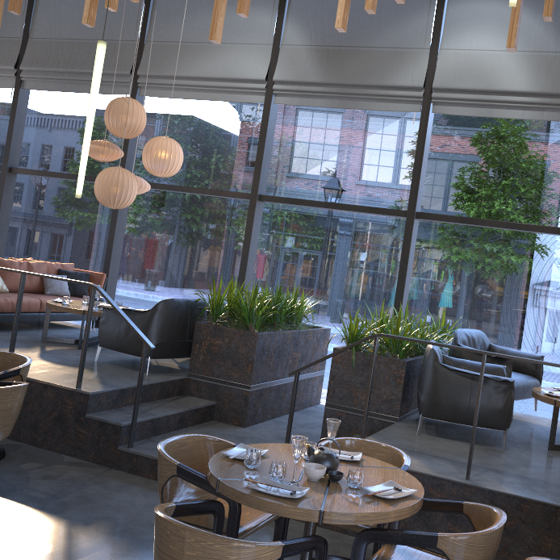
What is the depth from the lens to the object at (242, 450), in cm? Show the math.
Edge pixels: (221, 452), (268, 449)
True size across the line of sight ≈ 24.5 cm
Apparent size = √((268 - 221)² + (452 - 449)²) = 47 px
Focal length ≈ 720 px
Distance from the camera = focal length · true size / apparent size = 720 · 24.5 / 47 = 375.3 cm
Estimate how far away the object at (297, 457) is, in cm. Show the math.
Edge pixels: (298, 434), (298, 482)
True size across the line of sight ≈ 22.5 cm
Apparent size = 482 - 434 = 48 px
Distance from the camera = focal length · true size / apparent size = 720 · 22.5 / 48 = 337.5 cm
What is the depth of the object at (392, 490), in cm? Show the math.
Edge pixels: (362, 490), (416, 490)
True size across the line of sight ≈ 26.1 cm
Apparent size = 416 - 362 = 54 px
Distance from the camera = focal length · true size / apparent size = 720 · 26.1 / 54 = 348.0 cm
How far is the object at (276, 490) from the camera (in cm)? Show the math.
Edge pixels: (244, 486), (306, 492)
True size across the line of sight ≈ 28.6 cm
Apparent size = √((306 - 244)² + (492 - 486)²) = 62 px
Distance from the camera = focal length · true size / apparent size = 720 · 28.6 / 62 = 332.1 cm
